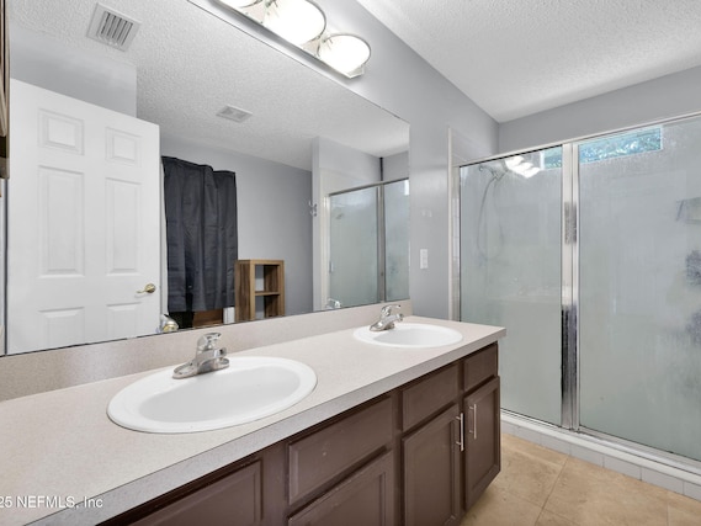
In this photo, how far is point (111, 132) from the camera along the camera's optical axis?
923mm

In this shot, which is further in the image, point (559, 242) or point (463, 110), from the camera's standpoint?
point (463, 110)

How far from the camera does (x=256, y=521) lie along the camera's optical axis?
631 mm

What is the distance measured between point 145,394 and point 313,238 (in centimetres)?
83

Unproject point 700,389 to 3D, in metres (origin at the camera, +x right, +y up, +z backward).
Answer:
(1.77, -0.64, -1.60)

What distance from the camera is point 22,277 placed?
2.66 ft

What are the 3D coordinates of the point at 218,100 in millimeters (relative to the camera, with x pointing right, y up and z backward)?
(-452, 560, -1148)

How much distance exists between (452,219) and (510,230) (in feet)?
1.27

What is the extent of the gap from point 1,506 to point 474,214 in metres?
2.38

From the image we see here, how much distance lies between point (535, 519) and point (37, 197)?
2.08 meters

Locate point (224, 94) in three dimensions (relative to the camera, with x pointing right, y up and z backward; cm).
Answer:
(-44, 59, -116)

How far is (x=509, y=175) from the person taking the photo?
218 centimetres

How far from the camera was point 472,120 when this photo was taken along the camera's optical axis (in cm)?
252

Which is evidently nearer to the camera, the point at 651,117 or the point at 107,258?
the point at 107,258

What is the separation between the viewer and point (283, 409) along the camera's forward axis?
0.68 m

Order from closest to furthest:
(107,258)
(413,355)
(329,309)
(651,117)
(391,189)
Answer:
(107,258) < (413,355) < (329,309) < (391,189) < (651,117)

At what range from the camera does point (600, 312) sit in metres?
1.88

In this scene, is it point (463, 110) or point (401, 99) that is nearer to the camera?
point (401, 99)

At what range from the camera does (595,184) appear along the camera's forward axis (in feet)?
6.12

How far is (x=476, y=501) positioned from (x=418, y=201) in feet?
5.01

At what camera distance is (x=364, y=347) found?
3.91 feet

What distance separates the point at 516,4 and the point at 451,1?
32cm

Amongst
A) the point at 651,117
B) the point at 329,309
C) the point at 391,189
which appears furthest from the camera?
the point at 651,117
